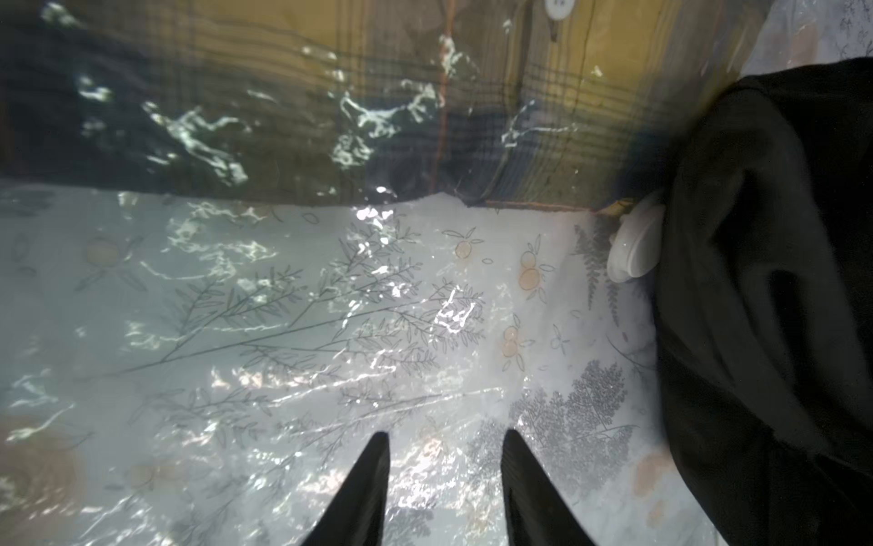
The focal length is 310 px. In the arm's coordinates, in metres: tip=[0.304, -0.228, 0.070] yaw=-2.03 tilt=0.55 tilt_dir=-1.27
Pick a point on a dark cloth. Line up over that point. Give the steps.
Dark cloth: pixel (765, 317)
Where the gripper would land: (395, 375)
Gap right in the image ≈ 0.139 m
Gap up in the image ≈ 0.028 m
Image right, in the arm's axes = (cos(yaw), sin(yaw)) = (cos(-2.03), sin(-2.03)) = (-0.443, -0.896)
Image up, in the arm's axes = (-sin(yaw), cos(yaw)) = (0.896, -0.443)
Move = gap right × image right + gap up × image up = 0.139 × (-0.443, -0.896) + 0.028 × (0.896, -0.443) = (-0.036, -0.137) m
Goal = tip + move = (0.304, -0.228) + (-0.036, -0.137) = (0.268, -0.365) m
Length of the move = √((-0.036)² + (-0.137)²) = 0.142 m
Lined up before the move (within 0.02 m)? 0.142 ≥ 0.02, so no
